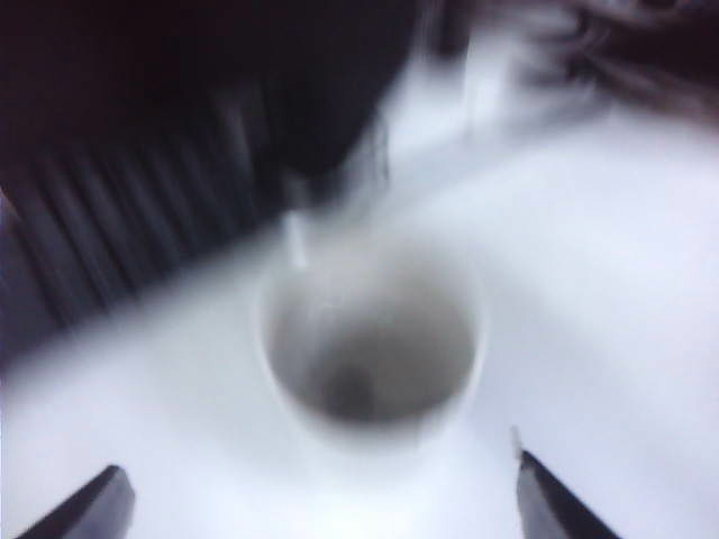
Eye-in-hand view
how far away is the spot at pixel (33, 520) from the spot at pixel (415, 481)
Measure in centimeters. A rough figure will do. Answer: 20 cm.
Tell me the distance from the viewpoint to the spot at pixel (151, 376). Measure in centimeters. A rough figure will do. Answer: 32 cm.
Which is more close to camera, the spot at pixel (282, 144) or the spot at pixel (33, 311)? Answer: The spot at pixel (33, 311).
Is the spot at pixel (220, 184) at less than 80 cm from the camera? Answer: Yep.
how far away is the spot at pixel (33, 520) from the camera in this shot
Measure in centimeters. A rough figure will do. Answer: 27 cm.
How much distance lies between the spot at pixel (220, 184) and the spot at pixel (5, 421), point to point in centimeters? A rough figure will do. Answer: 20 cm.
